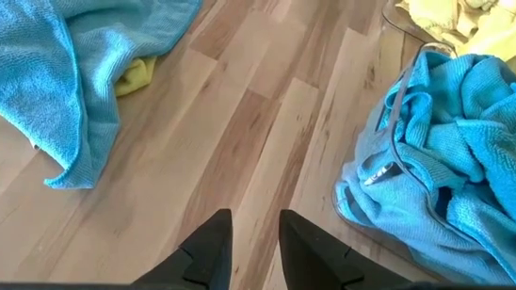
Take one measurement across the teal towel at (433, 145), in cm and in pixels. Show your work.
Physical size ≈ 19.8 cm
Edge pixels: (433, 53), (433, 268)
Apparent size = 268 − 53 = 215 px
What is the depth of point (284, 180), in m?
0.303
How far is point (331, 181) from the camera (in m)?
0.315
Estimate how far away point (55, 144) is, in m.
0.245
